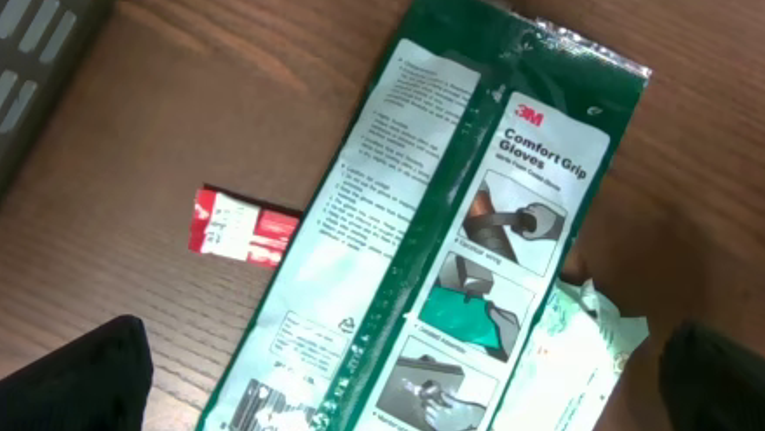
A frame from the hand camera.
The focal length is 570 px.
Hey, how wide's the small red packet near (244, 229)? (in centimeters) 3.1
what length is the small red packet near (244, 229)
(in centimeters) 5.2
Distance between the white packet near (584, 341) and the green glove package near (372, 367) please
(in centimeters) 11.1
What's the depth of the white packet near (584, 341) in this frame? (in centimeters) 29.4
